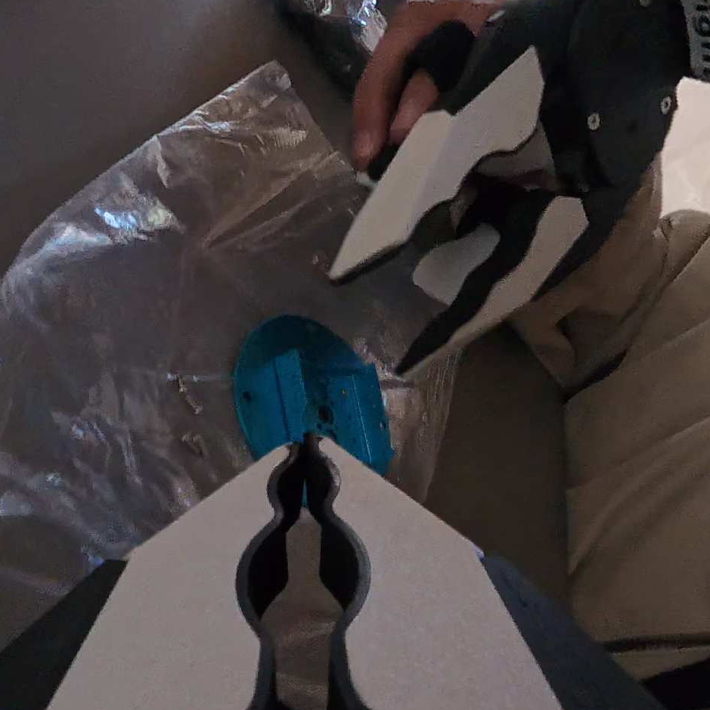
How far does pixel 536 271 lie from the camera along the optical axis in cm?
27.1

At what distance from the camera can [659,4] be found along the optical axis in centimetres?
27.0

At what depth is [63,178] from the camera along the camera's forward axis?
0.656 feet

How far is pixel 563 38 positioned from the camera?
253 millimetres

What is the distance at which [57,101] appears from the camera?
0.695 feet

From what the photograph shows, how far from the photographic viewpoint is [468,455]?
323 mm

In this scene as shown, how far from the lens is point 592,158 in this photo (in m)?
0.271

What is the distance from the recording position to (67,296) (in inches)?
6.98
